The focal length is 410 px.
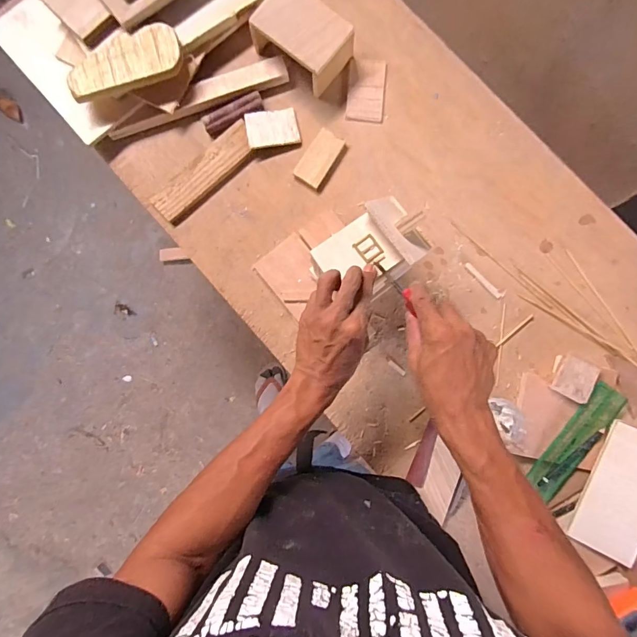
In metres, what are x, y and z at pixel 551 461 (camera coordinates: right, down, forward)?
(0.334, 0.205, 0.586)

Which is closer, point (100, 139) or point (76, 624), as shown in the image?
point (76, 624)

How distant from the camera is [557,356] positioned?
603mm

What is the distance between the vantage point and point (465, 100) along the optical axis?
2.118 feet

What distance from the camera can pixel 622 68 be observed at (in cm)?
74.4

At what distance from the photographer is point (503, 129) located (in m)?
0.64

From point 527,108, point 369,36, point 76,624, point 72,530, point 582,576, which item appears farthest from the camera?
point 72,530

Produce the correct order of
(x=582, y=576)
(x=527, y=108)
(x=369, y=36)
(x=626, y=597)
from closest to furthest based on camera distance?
(x=582, y=576), (x=626, y=597), (x=369, y=36), (x=527, y=108)

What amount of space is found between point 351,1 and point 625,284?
0.61m

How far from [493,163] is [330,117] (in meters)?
0.26

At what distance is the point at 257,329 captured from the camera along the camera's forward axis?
633 mm

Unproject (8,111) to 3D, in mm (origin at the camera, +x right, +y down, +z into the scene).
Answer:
(-1178, -785, 1552)

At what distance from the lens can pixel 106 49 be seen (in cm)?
62.1

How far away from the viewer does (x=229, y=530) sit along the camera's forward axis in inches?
15.24

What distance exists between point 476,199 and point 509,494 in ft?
1.42

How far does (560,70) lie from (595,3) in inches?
4.44

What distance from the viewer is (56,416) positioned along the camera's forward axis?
1.39 m

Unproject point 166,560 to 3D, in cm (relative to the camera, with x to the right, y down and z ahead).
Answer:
(-13.0, 20.7, 34.5)

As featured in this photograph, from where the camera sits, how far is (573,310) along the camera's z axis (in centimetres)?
61.9

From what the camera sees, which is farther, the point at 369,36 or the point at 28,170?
the point at 28,170

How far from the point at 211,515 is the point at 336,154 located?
0.53m

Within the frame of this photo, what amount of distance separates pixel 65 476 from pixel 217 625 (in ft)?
4.78

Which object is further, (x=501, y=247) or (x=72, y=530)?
(x=72, y=530)
